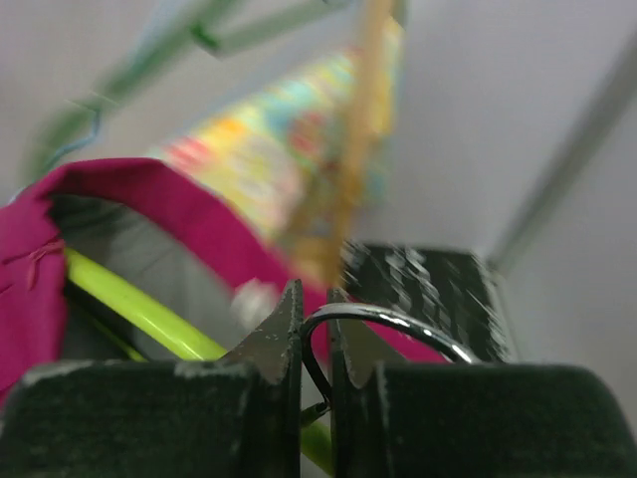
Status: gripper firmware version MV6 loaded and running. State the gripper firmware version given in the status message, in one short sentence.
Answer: The gripper firmware version is MV6.
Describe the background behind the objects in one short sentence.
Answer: The background is a plain, pale grey surface.
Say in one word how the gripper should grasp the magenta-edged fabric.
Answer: Gently
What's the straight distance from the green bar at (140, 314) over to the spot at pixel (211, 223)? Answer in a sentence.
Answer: The vector from the green bar at (140, 314) to the spot at pixel (211, 223) has a length of 7.8cm.
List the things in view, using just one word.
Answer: Fabric
